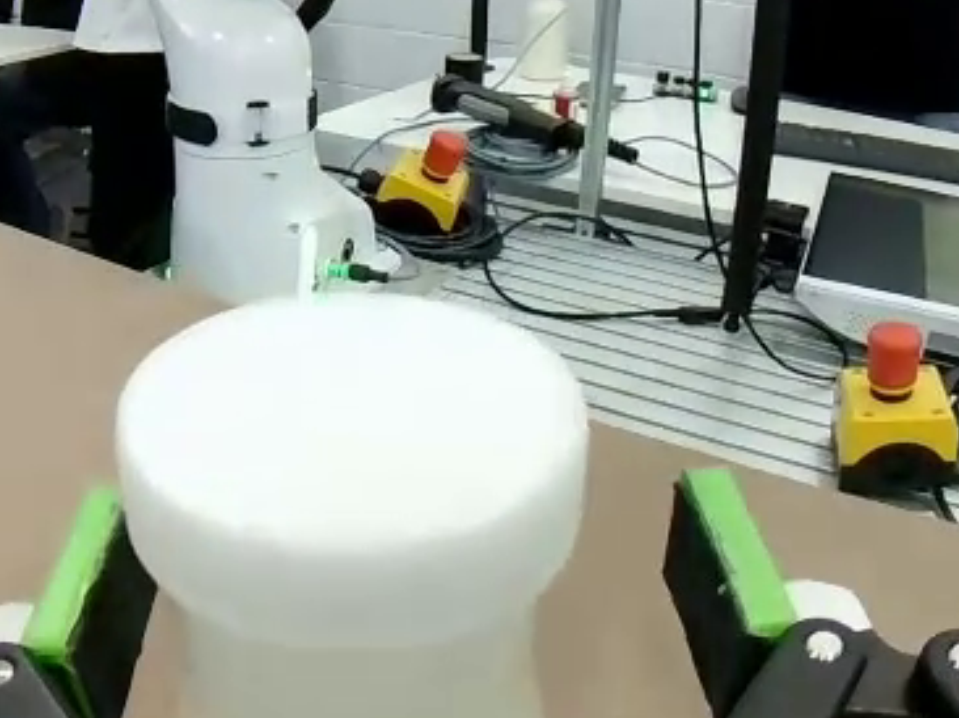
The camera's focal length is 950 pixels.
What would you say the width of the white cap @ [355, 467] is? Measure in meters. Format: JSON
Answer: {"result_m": 0.046}
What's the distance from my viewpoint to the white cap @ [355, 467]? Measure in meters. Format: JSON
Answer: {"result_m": 0.088}
